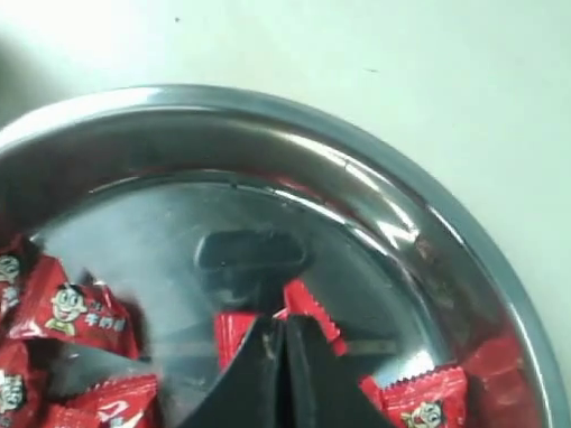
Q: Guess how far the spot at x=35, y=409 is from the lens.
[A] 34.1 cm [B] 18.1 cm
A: [B]
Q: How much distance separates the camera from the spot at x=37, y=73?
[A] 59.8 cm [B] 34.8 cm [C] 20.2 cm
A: [C]
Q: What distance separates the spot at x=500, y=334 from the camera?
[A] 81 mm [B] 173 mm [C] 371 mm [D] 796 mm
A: [B]
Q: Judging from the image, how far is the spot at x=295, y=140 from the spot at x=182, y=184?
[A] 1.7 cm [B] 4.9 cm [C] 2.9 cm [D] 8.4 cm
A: [B]
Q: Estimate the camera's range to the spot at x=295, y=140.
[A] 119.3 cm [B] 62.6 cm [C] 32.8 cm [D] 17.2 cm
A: [D]
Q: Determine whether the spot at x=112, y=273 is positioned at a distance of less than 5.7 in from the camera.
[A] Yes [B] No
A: [B]
